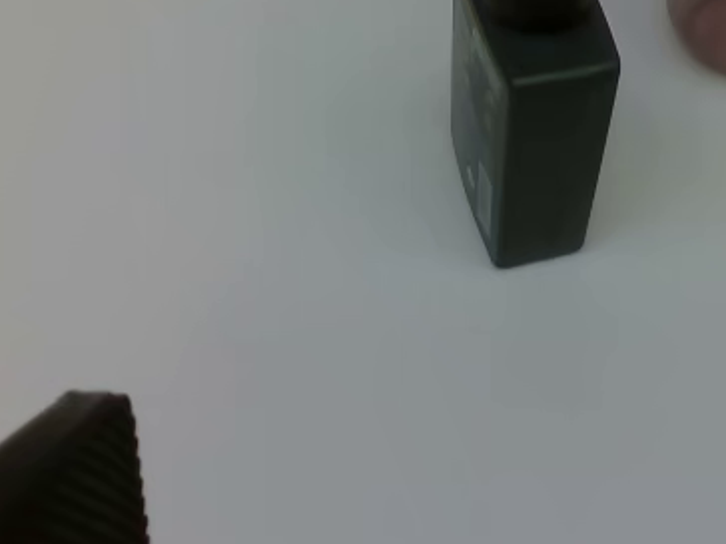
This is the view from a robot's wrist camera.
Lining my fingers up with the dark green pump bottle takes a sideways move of 0.8 cm to the right.
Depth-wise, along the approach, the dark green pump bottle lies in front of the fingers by 21.6 cm.
